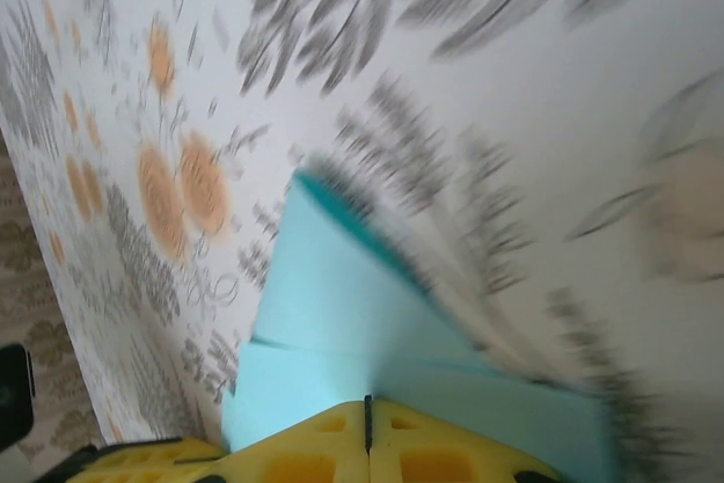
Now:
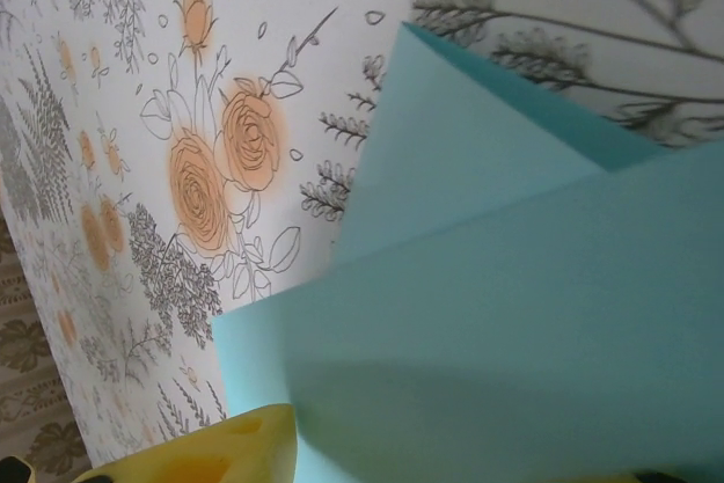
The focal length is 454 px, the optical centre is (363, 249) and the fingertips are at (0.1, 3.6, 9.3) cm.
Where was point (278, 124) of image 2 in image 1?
[223, 192]
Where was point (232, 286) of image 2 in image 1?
[187, 293]
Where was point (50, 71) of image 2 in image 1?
[35, 18]
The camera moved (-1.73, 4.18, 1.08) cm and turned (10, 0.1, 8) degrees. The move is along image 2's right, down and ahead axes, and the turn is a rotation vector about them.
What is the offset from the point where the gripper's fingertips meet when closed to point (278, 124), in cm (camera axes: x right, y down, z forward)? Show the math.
Match in image 1: (223, 192)
Lens distortion: small
With the camera's turn undone = (223, 192) rotated by (-10, -0.1, -8) degrees = (222, 291)
Disparity in y = 291 − 124 = 167 px
Pixels from centre = 291 − 249 = 42 px
Depth = (focal length × move down − pixels from centre × move ahead) ÷ disparity = (454 × 4.18 − 42 × 1.08) ÷ 167 = (1897.72 − 45.36) ÷ 167 = 1852.36 ÷ 167 = 11.1 cm
Right of the camera = (x − centre x) × depth ÷ focal length = (278 − 363) × 11.1 ÷ 454 = -2.1 cm
Down from the camera = (y − centre y) × depth ÷ focal length = (124 − 249) × 11.1 ÷ 454 = -3.1 cm
From the fingertips = (right, down, depth) − fingertips = (-2.1, -3.1, 11.1) − (0.1, 3.6, 9.3) = (-2.2, -6.7, 1.8) cm
Between the fingers? no
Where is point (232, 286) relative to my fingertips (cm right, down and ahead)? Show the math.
Match in image 1: (187, 293)
Lens distortion: small
With the camera's turn undone = (187, 293) rotated by (-10, -0.1, -8) degrees = (193, 401)
Disparity in y = 401 − 286 = 115 px
Pixels from centre = 401 − 249 = 152 px
Depth = (focal length × move down − pixels from centre × move ahead) ÷ disparity = (454 × 4.18 − 152 × 1.08) ÷ 115 = (1897.72 − 164.16) ÷ 115 = 1733.56 ÷ 115 = 15.1 cm
Right of the camera = (x − centre x) × depth ÷ focal length = (232 − 363) × 15.1 ÷ 454 = -4.4 cm
Down from the camera = (y − centre y) × depth ÷ focal length = (286 − 249) × 15.1 ÷ 454 = 1.2 cm
From the fingertips = (right, down, depth) − fingertips = (-4.4, 1.2, 15.1) − (0.1, 3.6, 9.3) = (-4.5, -2.4, 5.8) cm
Between the fingers? no
